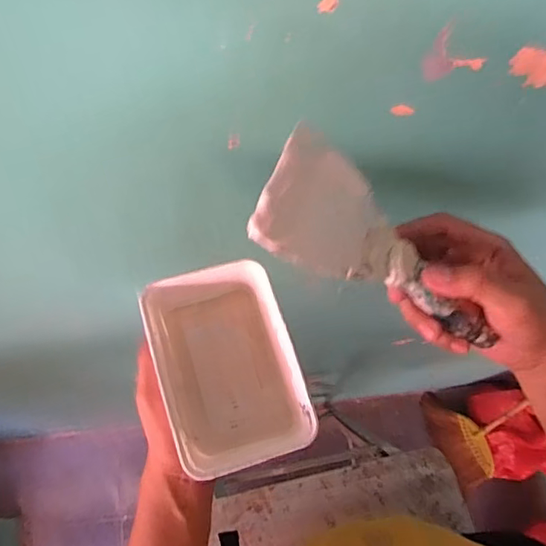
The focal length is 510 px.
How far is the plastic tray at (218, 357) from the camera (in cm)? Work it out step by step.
Edge pixels: (193, 271), (257, 464)
True size ≈ 17.9 cm
Apparent size = √((257 − 193)² + (464 − 271)²) = 203 px
Depth = focal length × true size ÷ apparent size = 510 × 17.9 ÷ 203 = 45.0 cm
